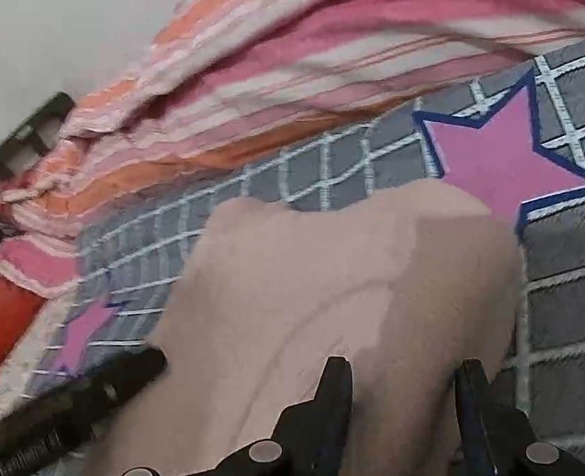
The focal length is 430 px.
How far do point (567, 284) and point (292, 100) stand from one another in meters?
0.256

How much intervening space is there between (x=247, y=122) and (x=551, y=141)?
259mm

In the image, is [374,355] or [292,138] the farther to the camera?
[292,138]

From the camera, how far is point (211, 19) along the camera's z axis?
356 millimetres

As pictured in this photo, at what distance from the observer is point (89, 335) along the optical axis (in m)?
0.447

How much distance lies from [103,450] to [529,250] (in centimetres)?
24.7

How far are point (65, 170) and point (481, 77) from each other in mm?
743

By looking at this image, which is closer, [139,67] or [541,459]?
[541,459]

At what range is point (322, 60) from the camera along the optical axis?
0.305m

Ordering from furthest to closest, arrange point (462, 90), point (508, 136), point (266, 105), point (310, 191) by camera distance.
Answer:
point (266, 105) → point (310, 191) → point (462, 90) → point (508, 136)

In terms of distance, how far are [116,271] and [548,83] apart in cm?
49.6

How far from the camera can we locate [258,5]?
0.310m

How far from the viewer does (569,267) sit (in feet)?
0.520

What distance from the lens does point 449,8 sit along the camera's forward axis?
234 mm

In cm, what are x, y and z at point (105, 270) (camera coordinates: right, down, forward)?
(-25.1, 3.8, 53.1)

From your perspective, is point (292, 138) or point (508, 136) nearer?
point (508, 136)

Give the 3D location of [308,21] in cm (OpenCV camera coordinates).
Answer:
(0.4, -16.3, 29.7)

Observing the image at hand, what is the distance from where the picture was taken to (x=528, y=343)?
0.488 ft

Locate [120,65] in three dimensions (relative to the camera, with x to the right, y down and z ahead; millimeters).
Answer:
(-439, -410, 926)

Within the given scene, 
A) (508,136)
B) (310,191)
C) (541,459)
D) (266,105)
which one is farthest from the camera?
(266,105)

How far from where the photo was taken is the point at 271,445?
8.0 centimetres

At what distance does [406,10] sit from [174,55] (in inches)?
9.31

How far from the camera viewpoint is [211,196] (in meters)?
0.399
